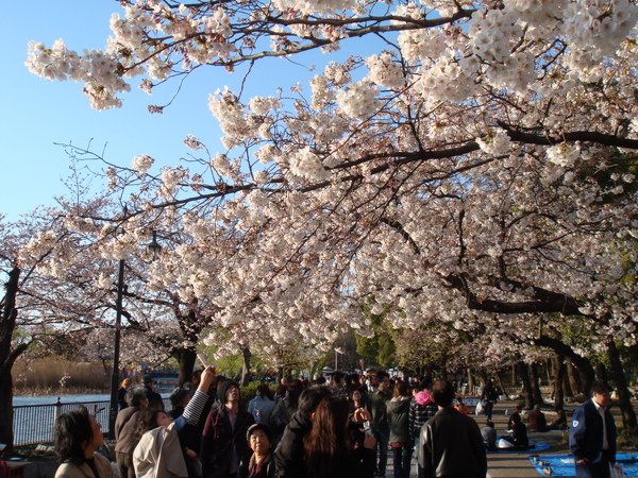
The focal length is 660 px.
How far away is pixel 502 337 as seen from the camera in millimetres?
20297

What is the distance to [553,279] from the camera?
14.7 m

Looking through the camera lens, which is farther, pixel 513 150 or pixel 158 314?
pixel 158 314

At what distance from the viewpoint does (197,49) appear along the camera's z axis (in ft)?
19.5

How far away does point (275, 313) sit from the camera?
12656mm

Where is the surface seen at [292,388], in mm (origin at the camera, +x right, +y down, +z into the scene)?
(-386, 2211, 9828)

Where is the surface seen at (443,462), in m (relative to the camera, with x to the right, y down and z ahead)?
(1.08, 1.94, 5.77)

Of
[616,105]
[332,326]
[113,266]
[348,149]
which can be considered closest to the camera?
[348,149]

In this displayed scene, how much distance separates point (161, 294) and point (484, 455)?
15.7 m

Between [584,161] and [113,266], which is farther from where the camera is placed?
[113,266]

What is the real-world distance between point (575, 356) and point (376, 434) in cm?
769

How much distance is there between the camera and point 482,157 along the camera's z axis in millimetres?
10086

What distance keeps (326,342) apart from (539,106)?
9.47 metres

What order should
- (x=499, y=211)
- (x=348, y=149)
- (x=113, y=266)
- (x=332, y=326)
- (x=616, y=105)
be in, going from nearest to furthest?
(x=348, y=149), (x=616, y=105), (x=499, y=211), (x=332, y=326), (x=113, y=266)

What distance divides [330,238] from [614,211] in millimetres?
5834

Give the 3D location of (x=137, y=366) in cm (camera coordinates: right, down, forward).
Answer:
(-667, 471, 2442)

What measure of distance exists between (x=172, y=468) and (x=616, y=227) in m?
10.3

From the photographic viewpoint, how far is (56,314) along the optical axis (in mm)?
19250

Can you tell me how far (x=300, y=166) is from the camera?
6.25 meters

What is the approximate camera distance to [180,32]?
588 cm

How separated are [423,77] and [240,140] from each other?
3.81m

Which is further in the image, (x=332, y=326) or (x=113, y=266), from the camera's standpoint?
(x=113, y=266)

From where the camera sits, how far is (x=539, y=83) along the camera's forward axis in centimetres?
657
